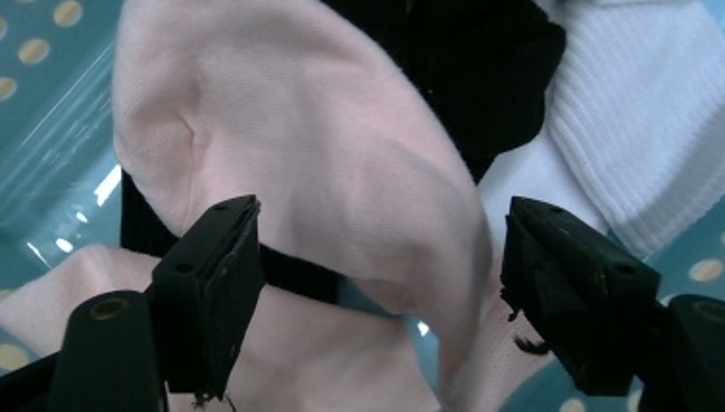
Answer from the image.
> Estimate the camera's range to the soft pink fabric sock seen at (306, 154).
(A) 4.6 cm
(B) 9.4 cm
B
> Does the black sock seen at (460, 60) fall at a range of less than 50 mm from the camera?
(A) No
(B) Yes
A
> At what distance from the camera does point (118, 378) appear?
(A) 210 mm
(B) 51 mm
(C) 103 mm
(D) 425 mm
B
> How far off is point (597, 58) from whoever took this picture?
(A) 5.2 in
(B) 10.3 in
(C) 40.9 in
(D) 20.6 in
A
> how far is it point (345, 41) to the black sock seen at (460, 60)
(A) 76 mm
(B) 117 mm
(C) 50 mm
C
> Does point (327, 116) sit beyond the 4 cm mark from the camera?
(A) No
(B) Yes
B
